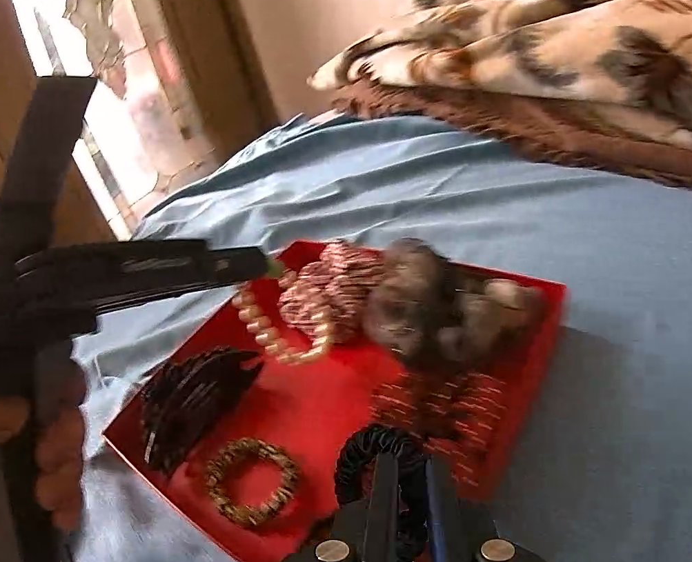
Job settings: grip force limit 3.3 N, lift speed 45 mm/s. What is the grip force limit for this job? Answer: 3.3 N
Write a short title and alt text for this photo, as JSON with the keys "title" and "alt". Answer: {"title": "Hair accessories in a red tray", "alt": "Black gripper tools reach over a shallow red tray of assorted accessories resting on a blue sheet."}
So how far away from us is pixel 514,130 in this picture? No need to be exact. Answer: about 20 inches
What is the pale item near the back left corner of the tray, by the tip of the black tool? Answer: It is a loop of pearl-like beads.
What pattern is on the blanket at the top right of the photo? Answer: It has brown and dark floral-looking shapes on a cream background.
